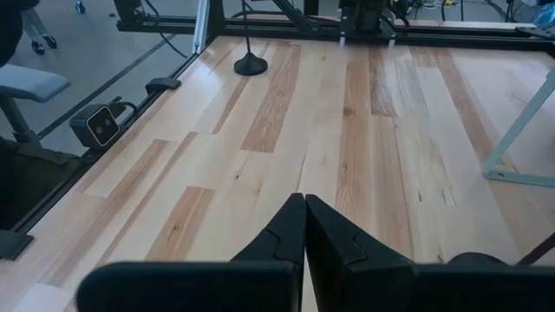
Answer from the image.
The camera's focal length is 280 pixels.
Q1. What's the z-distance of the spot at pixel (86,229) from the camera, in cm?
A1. The distance between the lens and the spot at pixel (86,229) is 29.3 cm.

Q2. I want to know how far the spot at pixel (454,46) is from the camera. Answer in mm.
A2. In camera coordinates, the spot at pixel (454,46) has a depth of 599 mm.

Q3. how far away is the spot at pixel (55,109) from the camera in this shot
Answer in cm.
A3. The depth of the spot at pixel (55,109) is 173.9 cm.

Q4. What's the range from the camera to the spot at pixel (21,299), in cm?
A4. Along the camera's viewing axis, the spot at pixel (21,299) is 24.3 cm out.

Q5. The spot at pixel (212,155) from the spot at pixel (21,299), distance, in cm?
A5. The spot at pixel (212,155) and the spot at pixel (21,299) sit about 22.6 cm from each other.

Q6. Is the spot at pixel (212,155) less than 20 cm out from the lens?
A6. no

